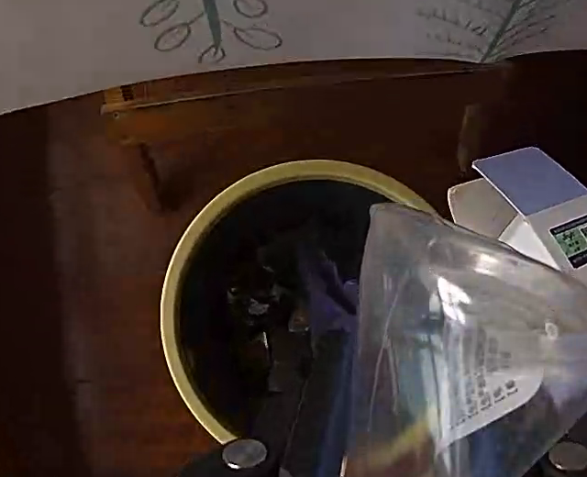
Of the spot at 249,249 and the spot at 488,421, the one farther from the camera is the spot at 249,249.
Seen from the camera, the spot at 36,0 lies at a depth of 5 inches.
Of the spot at 481,88 and the spot at 74,174, the camera is farther from the spot at 74,174.
Measured from the camera, the spot at 310,162 is 17 inches away.
Seen from the camera, the spot at 476,422 lies at a depth of 3 inches.
The segment joining the spot at 310,162 and the spot at 481,88 has a length of 9 inches.
